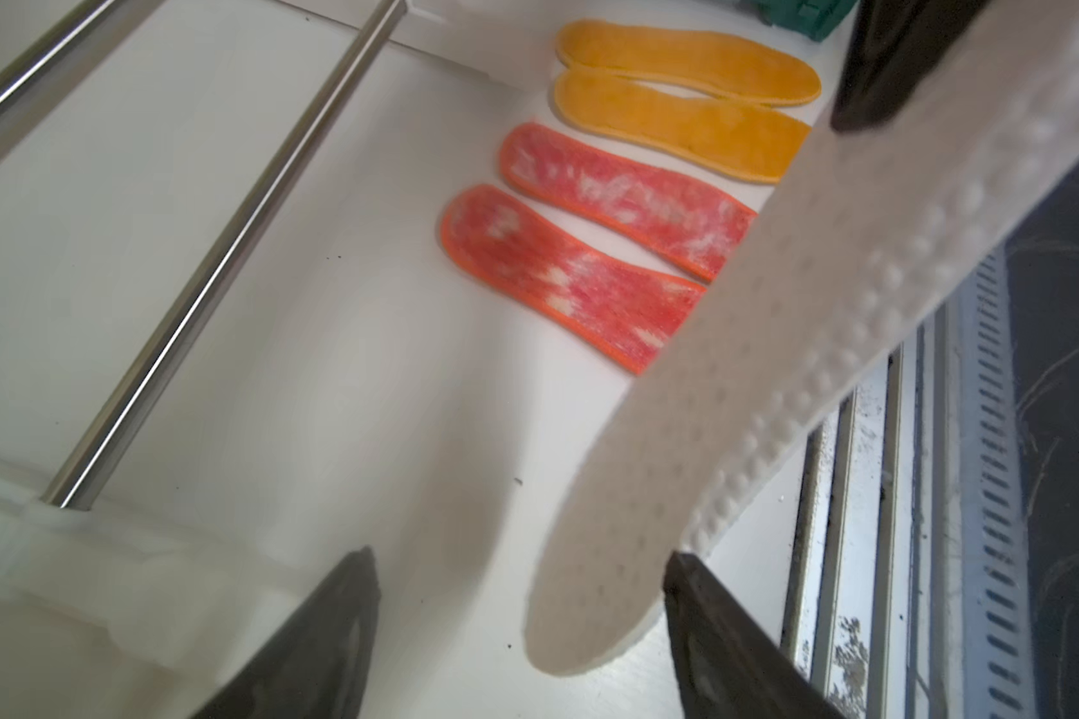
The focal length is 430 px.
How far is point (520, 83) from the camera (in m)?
0.334
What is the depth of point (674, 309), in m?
0.278
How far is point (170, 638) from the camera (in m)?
0.155
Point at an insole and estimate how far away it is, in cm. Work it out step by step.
Position in the image: (675, 213)
Edge pixels: (606, 226), (637, 162)
Size in the image = √((637 - 606)² + (226 - 162)²) = 71 px
Physical size ≈ 5.3 cm
Depth = focal length · physical size / size in the image = 430 · 5.3 / 71 = 32.1 cm
